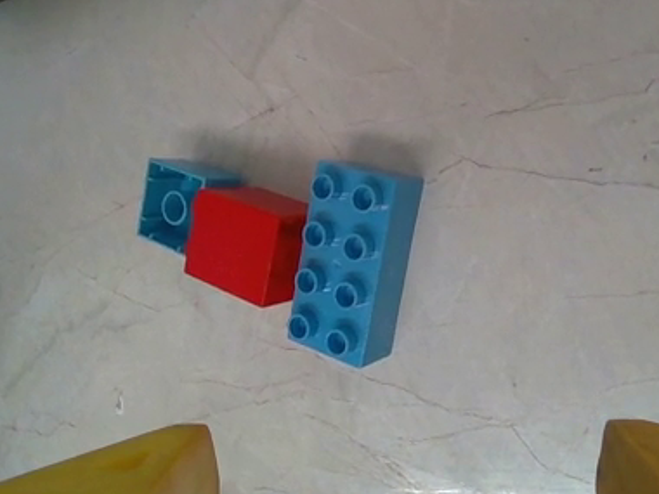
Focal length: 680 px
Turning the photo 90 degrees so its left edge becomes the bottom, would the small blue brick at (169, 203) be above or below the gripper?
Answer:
below
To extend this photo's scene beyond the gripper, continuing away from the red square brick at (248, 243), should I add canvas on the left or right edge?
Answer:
right
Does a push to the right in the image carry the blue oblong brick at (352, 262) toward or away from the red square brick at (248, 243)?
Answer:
away from
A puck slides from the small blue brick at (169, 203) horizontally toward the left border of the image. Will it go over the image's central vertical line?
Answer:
no
